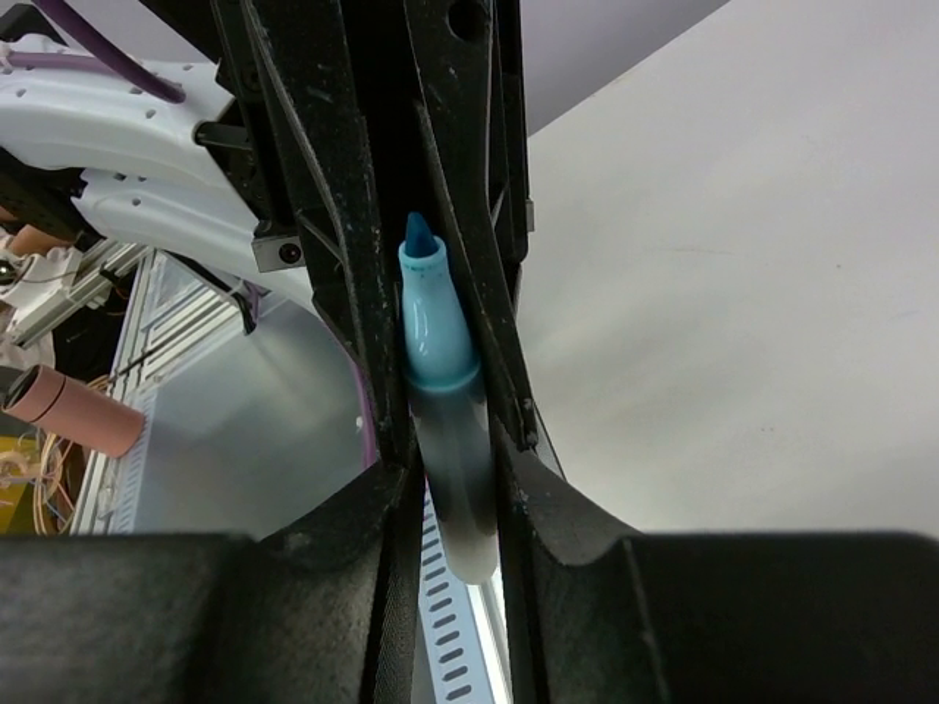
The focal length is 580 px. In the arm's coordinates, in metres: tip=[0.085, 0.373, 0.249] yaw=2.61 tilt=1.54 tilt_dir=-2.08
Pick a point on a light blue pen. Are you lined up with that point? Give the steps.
Light blue pen: pixel (445, 373)
Where the gripper would land if lowered straight down: (677, 624)
Gap right in the picture ≈ 0.025 m (as if seen from straight overhead; perspective puts the point's pixel left of the landing spot)
Gap up in the picture ≈ -0.019 m (as if seen from straight overhead; perspective puts the point's pixel above the landing spot)
Picture right, in the arm's axes = (cos(yaw), sin(yaw)) = (cos(2.61), sin(2.61)) = (-0.862, 0.507)
Picture up, in the arm's axes = (-sin(yaw), cos(yaw)) = (-0.507, -0.862)
Move = gap right × picture right + gap up × picture up = 0.025 × (-0.862, 0.507) + (-0.019) × (-0.507, -0.862) = (-0.012, 0.029) m
Goal = tip + move = (0.085, 0.373) + (-0.012, 0.029) = (0.073, 0.402) m
Length of the move = √((-0.012)² + 0.029²) = 0.031 m
Lined up (within 0.02 m)? 0.031 ≥ 0.02, so no
